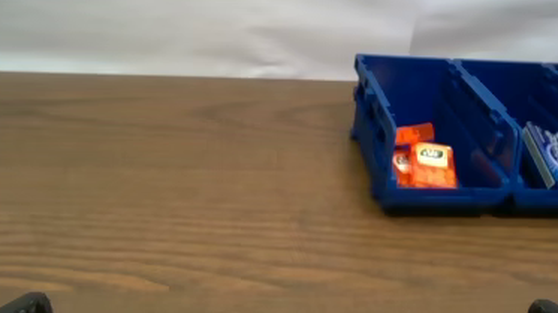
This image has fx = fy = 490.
- Width of the orange box near (433, 157) please.
- 3.5 centimetres
